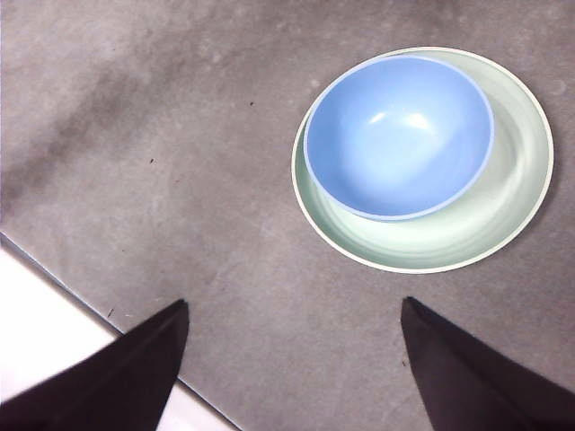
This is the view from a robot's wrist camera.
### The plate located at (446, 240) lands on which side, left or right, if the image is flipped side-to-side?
left

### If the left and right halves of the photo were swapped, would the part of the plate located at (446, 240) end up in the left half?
yes

